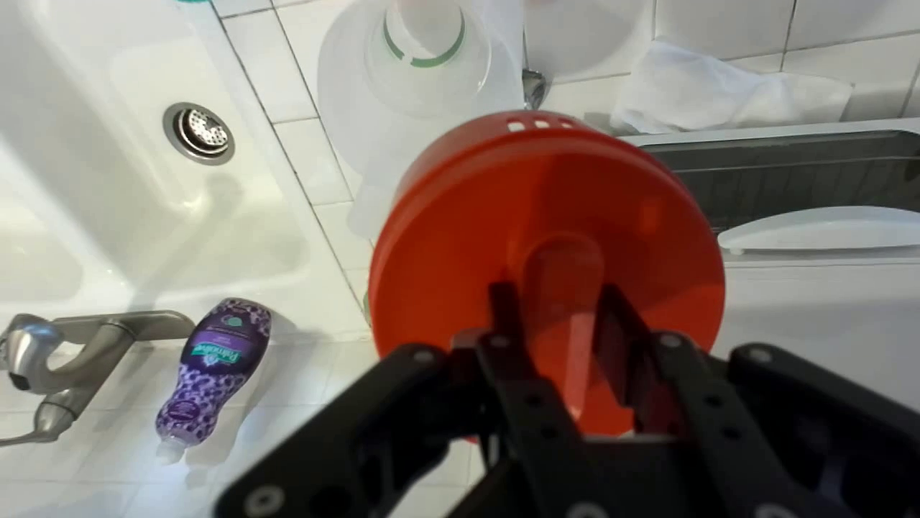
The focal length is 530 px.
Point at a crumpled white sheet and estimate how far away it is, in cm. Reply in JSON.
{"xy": [719, 93], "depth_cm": 48.6}
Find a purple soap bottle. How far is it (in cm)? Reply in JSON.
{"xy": [213, 371], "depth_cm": 69.8}
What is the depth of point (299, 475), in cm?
8.5
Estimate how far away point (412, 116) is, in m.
0.404
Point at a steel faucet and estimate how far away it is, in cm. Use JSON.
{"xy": [104, 352], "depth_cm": 81.3}
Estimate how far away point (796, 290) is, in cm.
38.2
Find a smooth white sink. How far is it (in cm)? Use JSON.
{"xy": [244, 237], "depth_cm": 86.6}
